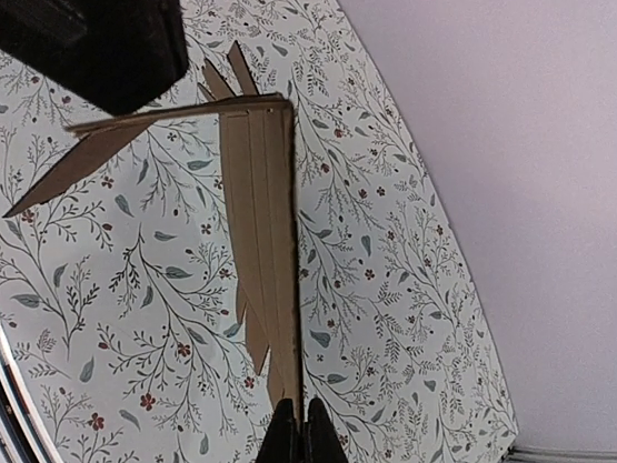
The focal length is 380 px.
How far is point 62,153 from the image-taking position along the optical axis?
37.6 cm

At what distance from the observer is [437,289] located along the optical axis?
623 mm

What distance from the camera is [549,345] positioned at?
22.63 inches

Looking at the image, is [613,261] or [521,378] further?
[521,378]

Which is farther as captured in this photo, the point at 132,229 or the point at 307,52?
the point at 307,52

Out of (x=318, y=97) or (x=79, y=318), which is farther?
(x=318, y=97)

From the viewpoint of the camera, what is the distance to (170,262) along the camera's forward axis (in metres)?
0.416

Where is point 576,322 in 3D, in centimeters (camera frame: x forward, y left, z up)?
(52.3, -45.6, -15.8)

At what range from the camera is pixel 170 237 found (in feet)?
1.389

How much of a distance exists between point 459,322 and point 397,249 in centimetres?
19.1

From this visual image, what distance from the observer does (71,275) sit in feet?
1.162

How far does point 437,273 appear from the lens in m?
0.633

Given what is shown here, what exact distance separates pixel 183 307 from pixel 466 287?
19.95 inches

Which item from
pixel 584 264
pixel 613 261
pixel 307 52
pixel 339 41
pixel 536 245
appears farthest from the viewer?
pixel 339 41

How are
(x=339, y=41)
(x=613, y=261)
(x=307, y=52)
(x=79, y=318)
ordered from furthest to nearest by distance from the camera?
(x=339, y=41)
(x=307, y=52)
(x=613, y=261)
(x=79, y=318)

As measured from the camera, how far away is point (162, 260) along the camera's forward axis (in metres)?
0.412

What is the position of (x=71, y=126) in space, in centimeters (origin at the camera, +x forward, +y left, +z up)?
(39.7, 29.5, 13.0)

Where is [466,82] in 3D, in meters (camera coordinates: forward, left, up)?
(0.568, -0.268, 0.248)

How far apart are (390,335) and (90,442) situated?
430 mm

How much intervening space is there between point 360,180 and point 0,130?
20.52 inches

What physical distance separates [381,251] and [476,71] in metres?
0.338

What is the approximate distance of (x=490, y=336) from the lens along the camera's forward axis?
2.211 ft

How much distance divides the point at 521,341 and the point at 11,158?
0.853 meters
